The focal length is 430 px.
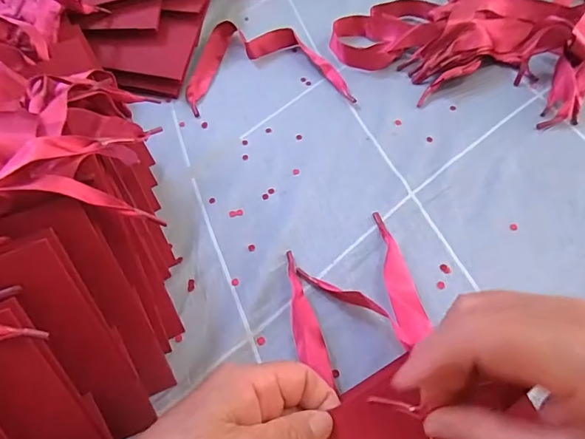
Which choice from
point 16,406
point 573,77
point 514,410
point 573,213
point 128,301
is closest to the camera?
point 514,410

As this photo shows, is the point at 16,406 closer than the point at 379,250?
Yes

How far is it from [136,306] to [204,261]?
72 mm

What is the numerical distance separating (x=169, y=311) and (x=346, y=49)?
29.8 cm

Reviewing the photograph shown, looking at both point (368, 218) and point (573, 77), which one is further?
point (573, 77)

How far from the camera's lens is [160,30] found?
42.5 centimetres

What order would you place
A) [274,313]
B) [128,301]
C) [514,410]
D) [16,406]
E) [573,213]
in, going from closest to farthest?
[514,410] < [16,406] < [128,301] < [274,313] < [573,213]

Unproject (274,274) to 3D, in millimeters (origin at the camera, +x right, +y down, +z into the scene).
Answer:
(-13, 40, 312)

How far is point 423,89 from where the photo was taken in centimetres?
40.5

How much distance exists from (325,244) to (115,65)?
0.274 metres

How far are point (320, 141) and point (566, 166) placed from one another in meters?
0.205

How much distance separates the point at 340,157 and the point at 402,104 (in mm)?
85

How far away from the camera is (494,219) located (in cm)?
33.0

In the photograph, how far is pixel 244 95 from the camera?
41.7 centimetres

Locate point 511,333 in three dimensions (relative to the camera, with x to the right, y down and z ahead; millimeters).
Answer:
(83, 43, 162)

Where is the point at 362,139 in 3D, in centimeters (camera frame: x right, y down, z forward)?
(6.2, -7.1, 37.9)

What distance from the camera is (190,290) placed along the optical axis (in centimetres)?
31.1

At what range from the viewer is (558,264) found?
310 mm

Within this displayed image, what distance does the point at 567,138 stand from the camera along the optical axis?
14.61 inches

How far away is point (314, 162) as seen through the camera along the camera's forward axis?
1.208 feet

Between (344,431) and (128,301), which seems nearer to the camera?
(344,431)

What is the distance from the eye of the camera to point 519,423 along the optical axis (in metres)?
0.177

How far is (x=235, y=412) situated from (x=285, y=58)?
35.4cm
